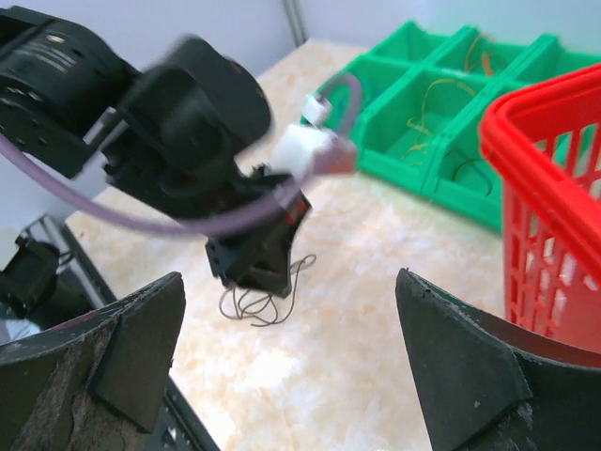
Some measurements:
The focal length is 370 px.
How big is the depth gap between the spot at (250, 225) and the spot at (227, 128)?
A: 5 cm
B: 9 cm
C: 15 cm
B: 9 cm
What's the depth of the spot at (382, 178) in this frame?
A: 54 cm
B: 29 cm
A: 54 cm
Given the spot at (49, 150) and the spot at (379, 156), return the one closer to the camera.
A: the spot at (49, 150)
B: the spot at (379, 156)
A: the spot at (49, 150)
The spot at (504, 64): less than 30 cm from camera?
A: Yes
B: No
B: No
What distance is the spot at (434, 85) from the camera at?
A: 33 cm
B: 54 cm
B: 54 cm
Straight-line distance, the spot at (250, 225) to the spot at (379, 156)?
A: 28 cm
B: 44 cm
A: 28 cm
distance the spot at (49, 150) and the spot at (504, 64)
A: 40 cm
B: 67 cm
B: 67 cm
